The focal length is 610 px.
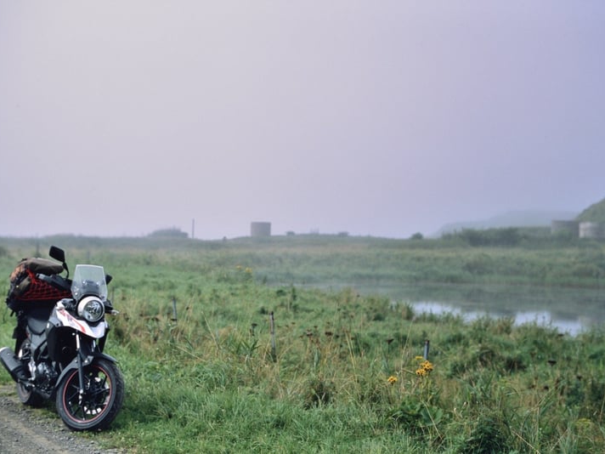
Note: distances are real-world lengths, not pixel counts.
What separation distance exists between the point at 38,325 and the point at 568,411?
6.58 meters

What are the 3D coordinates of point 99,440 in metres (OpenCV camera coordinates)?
(-1.69, 1.78, 5.06)

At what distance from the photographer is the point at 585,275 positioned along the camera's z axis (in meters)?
40.1

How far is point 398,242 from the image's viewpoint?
5107 cm

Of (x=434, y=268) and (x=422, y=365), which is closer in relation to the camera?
(x=422, y=365)

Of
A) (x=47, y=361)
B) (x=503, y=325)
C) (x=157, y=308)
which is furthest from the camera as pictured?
(x=503, y=325)

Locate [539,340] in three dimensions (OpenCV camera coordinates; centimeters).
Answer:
(549, 263, 1397)

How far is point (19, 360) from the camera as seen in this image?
6279 millimetres

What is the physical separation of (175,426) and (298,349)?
132 inches

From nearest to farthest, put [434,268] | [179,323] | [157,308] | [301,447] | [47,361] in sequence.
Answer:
[301,447] < [47,361] < [179,323] < [157,308] < [434,268]

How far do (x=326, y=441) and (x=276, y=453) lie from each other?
1.49 feet

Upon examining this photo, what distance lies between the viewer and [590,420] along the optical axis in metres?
7.67

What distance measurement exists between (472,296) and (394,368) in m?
24.9

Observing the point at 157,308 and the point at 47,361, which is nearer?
the point at 47,361

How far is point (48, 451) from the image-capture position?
4803 millimetres

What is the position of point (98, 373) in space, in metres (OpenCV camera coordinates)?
(-1.86, 1.33, 5.52)

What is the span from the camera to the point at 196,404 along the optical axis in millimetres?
5824

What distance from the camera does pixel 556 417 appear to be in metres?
6.60

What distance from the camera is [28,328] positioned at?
20.4 ft

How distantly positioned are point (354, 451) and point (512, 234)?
160 feet

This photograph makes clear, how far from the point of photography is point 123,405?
588 cm

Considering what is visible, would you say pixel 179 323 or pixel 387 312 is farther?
pixel 387 312

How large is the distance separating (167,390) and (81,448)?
1.26 meters
